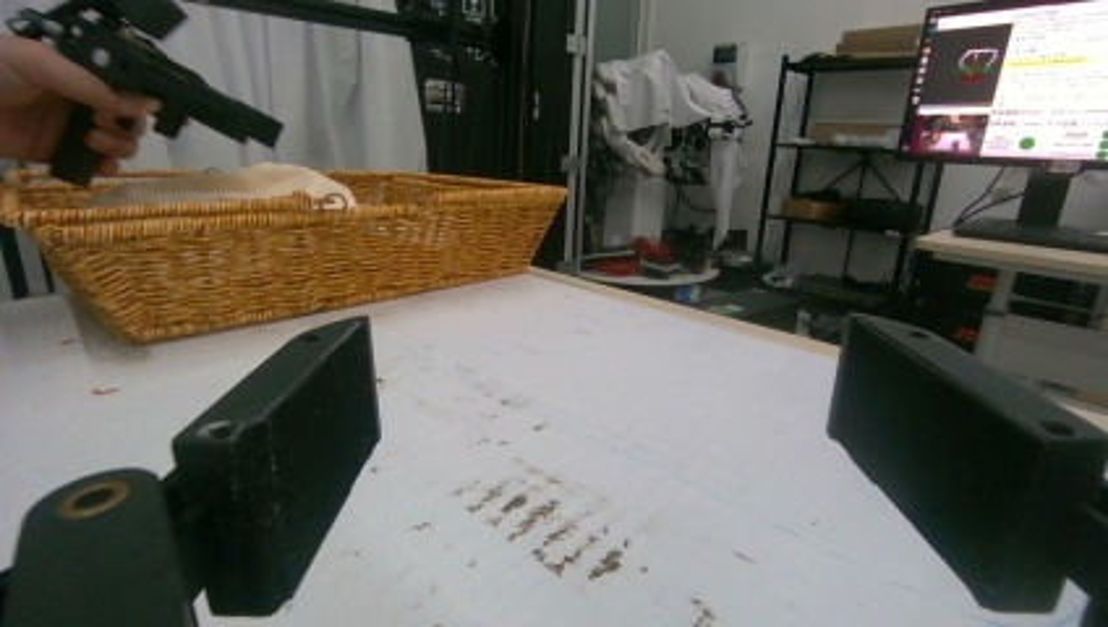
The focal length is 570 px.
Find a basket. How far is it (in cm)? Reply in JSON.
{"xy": [299, 249], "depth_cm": 38.6}
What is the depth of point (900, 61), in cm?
245.0
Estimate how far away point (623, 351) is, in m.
0.376
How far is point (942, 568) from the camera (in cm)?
18.8
